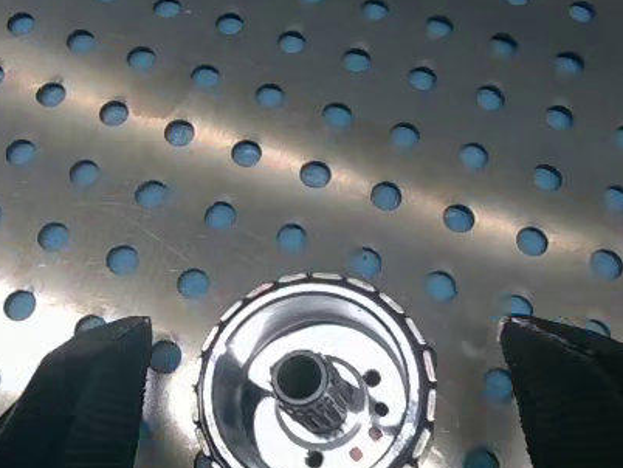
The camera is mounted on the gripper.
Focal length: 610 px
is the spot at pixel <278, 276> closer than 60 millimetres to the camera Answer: no
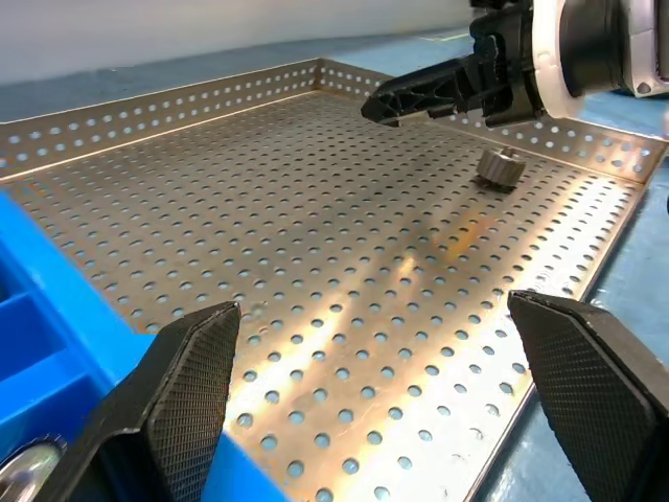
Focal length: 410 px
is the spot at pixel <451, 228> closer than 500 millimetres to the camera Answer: yes
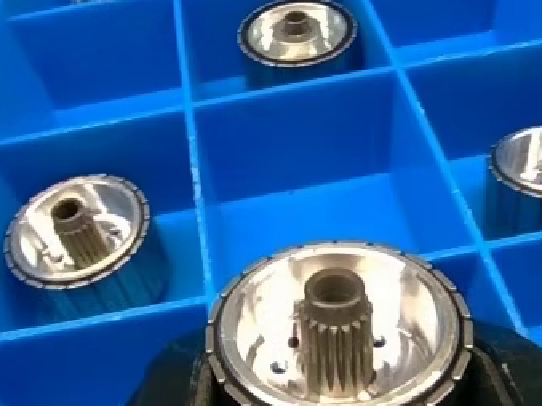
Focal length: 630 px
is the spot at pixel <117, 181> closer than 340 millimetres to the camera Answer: yes
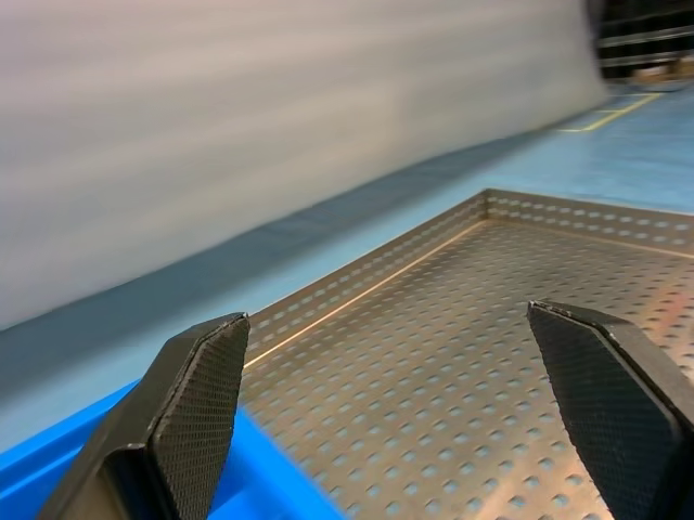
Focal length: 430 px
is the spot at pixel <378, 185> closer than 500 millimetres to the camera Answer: no
